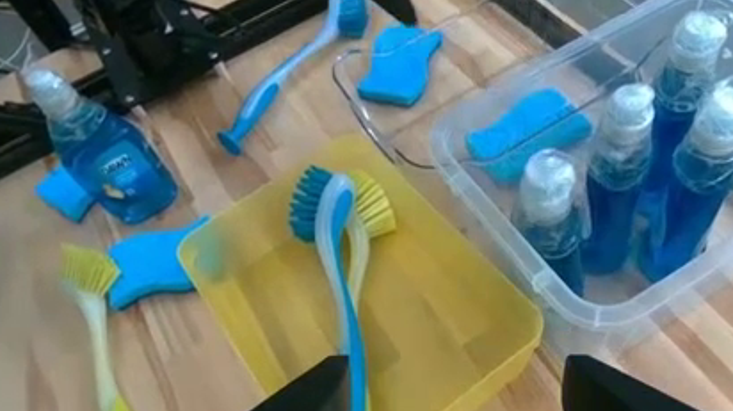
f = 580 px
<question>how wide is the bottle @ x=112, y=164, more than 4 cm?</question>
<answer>yes</answer>
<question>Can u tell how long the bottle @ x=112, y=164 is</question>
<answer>about 16.6 cm</answer>
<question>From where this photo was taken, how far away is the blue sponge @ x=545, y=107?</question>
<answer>about 55.2 cm</answer>
